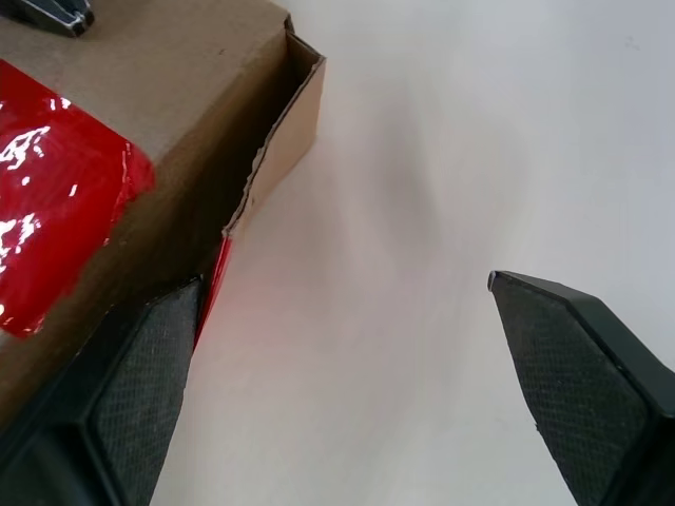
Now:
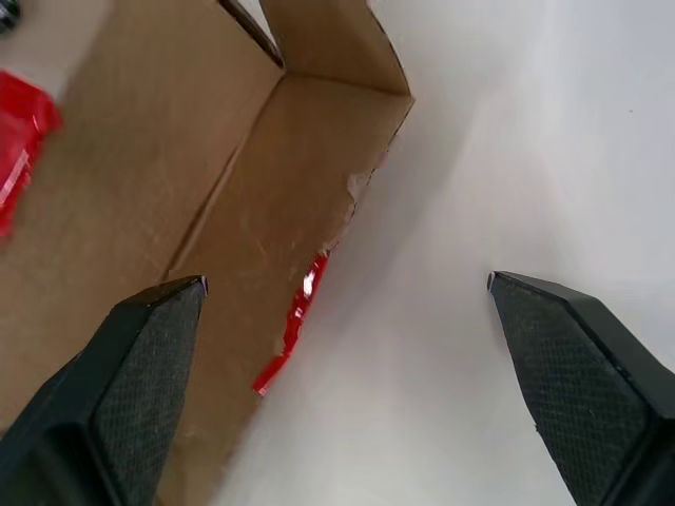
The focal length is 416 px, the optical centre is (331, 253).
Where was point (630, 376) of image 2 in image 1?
on the gripper
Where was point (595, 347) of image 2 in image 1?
on the gripper
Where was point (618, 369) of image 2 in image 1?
on the gripper
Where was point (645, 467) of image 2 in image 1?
on the gripper
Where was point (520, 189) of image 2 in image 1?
hidden
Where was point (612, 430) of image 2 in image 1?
on the gripper
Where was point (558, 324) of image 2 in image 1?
on the gripper
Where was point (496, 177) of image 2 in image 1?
[482, 262]
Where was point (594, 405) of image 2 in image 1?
on the gripper
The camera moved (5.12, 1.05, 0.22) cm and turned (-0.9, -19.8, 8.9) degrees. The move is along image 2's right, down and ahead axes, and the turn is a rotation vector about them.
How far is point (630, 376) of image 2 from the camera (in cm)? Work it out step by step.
Same point in image 1: it moves with the camera, so can't triangulate
Depth by eye ≈ 5.9 cm
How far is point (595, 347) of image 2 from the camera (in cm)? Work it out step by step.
Same point in image 1: it moves with the camera, so can't triangulate
Depth by eye ≈ 6.5 cm
